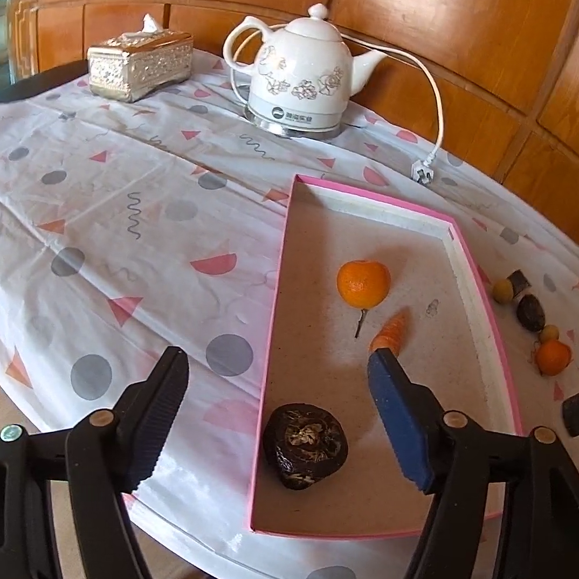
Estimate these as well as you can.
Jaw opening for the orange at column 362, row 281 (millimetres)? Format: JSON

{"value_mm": 40}

